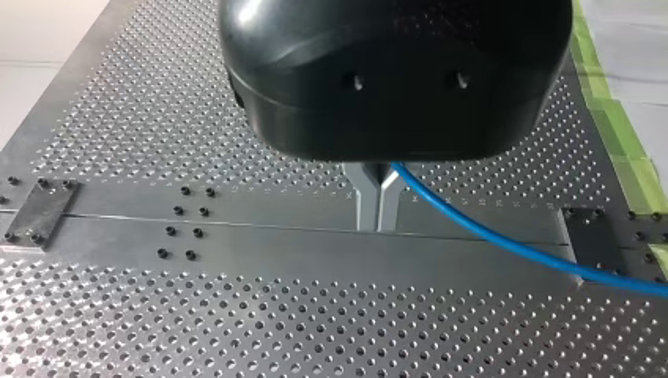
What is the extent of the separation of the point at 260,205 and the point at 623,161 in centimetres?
46.6

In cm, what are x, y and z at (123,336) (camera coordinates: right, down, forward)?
(-20.7, 12.7, 46.1)

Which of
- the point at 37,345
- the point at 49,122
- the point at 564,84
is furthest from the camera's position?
the point at 564,84

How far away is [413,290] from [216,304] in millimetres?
201

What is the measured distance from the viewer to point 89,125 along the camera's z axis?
25.60 inches

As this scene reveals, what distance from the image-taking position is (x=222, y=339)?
0.460 metres

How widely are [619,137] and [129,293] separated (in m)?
0.639

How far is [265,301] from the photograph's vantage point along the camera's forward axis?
0.486 metres

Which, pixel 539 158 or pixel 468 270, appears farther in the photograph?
pixel 539 158

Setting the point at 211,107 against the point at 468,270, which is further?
the point at 211,107

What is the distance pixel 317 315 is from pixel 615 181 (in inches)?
16.07

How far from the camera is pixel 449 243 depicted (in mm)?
535

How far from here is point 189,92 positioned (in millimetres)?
700

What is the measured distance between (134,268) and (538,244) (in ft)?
1.442

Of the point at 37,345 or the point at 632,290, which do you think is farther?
the point at 632,290

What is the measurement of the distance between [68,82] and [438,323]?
0.624m

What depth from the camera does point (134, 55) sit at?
755 millimetres

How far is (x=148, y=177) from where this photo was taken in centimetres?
59.3

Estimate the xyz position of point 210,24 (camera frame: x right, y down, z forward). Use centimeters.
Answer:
(-22.0, -30.6, 81.8)

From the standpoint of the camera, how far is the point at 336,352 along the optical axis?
0.453m

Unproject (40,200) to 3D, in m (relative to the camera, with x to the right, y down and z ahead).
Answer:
(-0.349, -0.004, 0.560)

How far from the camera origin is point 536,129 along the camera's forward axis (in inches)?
25.87

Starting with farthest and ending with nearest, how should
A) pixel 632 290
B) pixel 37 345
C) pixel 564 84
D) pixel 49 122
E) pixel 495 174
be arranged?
pixel 564 84
pixel 49 122
pixel 495 174
pixel 632 290
pixel 37 345
